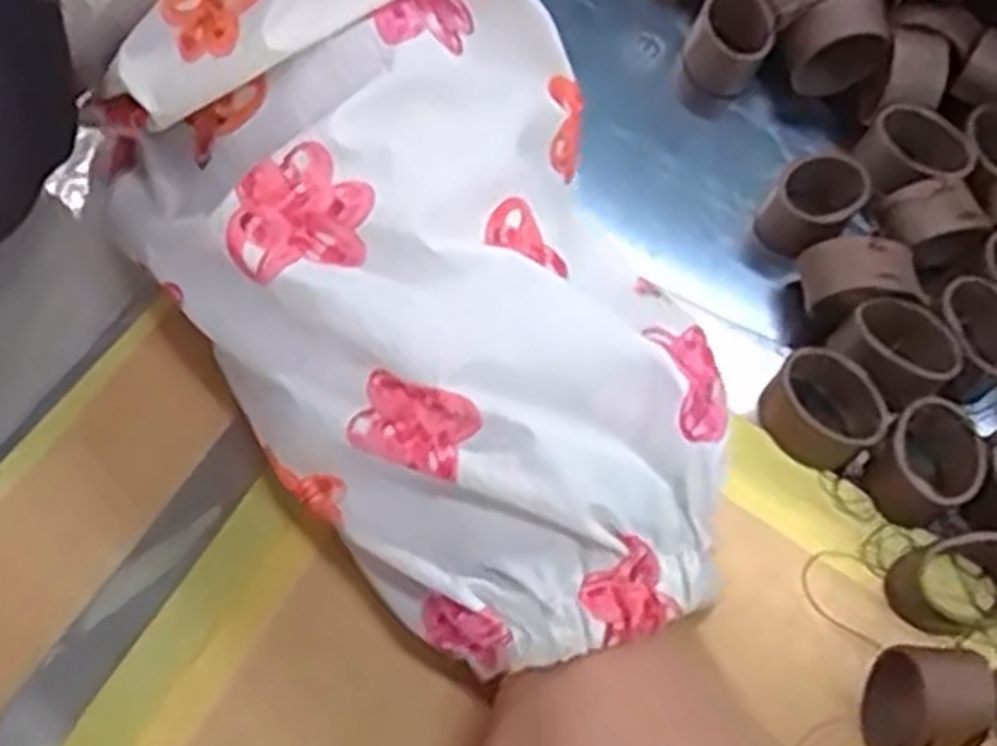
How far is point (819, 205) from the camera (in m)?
0.32
